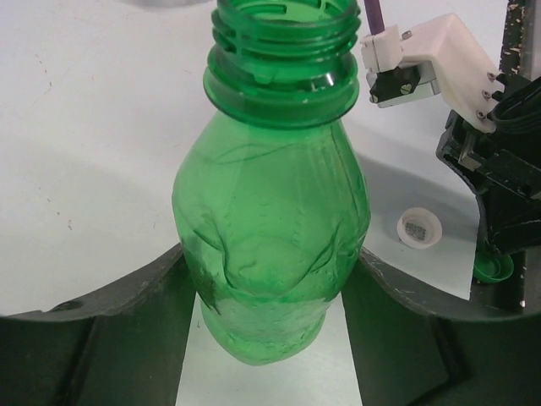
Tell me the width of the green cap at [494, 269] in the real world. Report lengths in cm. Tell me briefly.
Width-wise, the green cap at [494, 269] comes in at 2.9 cm.

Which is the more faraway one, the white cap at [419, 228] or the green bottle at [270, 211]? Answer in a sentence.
Ranking the white cap at [419, 228] and the green bottle at [270, 211] by depth, the farther comes out as the white cap.

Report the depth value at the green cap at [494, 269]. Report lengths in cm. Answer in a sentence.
In this image, the depth of the green cap at [494, 269] is roughly 24.6 cm.

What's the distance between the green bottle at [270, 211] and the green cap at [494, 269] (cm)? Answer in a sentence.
The green cap at [494, 269] lies at a distance from the green bottle at [270, 211] of about 23.2 cm.

